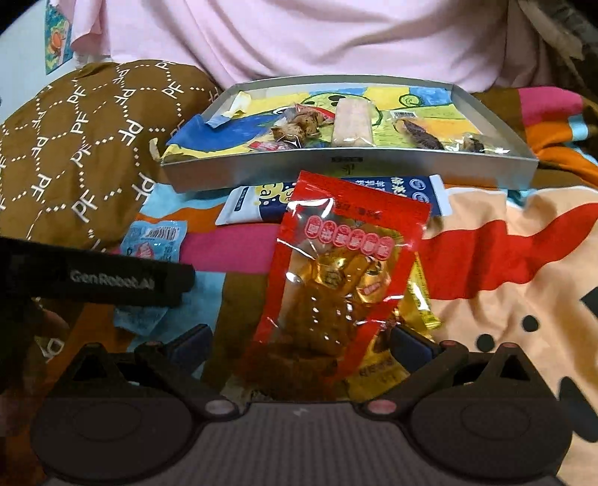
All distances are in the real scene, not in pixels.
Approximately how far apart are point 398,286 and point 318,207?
0.207 feet

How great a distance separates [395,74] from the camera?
0.350 meters

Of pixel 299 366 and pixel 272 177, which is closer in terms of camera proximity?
pixel 299 366

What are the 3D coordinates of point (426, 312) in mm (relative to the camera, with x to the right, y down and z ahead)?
(81, 34, 164)

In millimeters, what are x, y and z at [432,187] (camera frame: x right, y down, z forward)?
(99, -54, 187)

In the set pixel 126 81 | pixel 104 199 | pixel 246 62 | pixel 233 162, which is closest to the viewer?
pixel 233 162

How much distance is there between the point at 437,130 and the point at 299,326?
0.912 ft

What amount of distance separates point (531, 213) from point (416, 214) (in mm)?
150

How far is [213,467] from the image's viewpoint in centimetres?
3.7

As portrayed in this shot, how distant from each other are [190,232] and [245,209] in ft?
0.178

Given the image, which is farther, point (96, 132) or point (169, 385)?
point (96, 132)

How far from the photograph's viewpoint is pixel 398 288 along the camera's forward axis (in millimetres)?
144

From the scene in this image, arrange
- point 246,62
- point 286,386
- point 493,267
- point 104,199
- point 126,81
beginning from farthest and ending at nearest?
point 246,62, point 126,81, point 104,199, point 493,267, point 286,386

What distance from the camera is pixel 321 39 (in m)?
0.333

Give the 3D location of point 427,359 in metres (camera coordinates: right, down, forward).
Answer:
(0.047, 0.037, 0.090)

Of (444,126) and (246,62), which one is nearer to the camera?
(444,126)

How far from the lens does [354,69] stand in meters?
0.357

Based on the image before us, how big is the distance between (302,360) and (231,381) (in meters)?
0.045

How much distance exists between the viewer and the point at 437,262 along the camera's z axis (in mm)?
181

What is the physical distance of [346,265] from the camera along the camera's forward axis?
149mm

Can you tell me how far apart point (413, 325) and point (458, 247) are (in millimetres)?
73

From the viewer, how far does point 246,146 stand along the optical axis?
0.285 m

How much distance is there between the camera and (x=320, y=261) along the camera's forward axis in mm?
153
